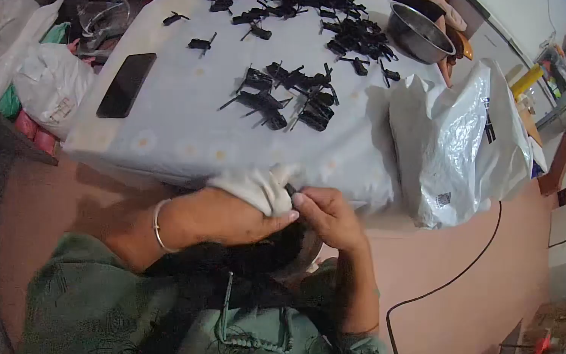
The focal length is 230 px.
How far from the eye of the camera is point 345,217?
0.29 metres

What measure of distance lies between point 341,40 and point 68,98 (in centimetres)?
100.6

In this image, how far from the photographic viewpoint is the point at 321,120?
384 mm

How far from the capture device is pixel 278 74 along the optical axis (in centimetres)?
39.8

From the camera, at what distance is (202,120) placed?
0.35 metres

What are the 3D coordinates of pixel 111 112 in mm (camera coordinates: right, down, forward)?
(-301, -117, 318)

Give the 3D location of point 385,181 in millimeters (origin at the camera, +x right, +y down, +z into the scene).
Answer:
(179, 7, 376)

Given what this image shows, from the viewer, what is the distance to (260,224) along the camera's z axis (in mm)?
246

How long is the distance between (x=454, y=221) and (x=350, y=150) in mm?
250

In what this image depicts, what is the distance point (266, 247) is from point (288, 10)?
26.25 inches

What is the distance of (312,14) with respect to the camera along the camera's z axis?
517 millimetres

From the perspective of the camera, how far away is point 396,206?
38.7 cm

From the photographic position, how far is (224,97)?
0.38m

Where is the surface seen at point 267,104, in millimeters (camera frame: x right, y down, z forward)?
(-24, -120, 372)

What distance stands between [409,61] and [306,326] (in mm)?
672

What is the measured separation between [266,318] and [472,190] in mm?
398

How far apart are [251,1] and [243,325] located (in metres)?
0.71

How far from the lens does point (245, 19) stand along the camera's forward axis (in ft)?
1.50
